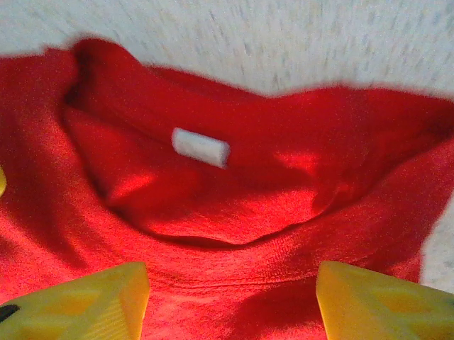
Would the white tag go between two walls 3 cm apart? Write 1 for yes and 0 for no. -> 1
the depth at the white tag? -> Around 12.2 cm
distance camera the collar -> Around 11.5 cm
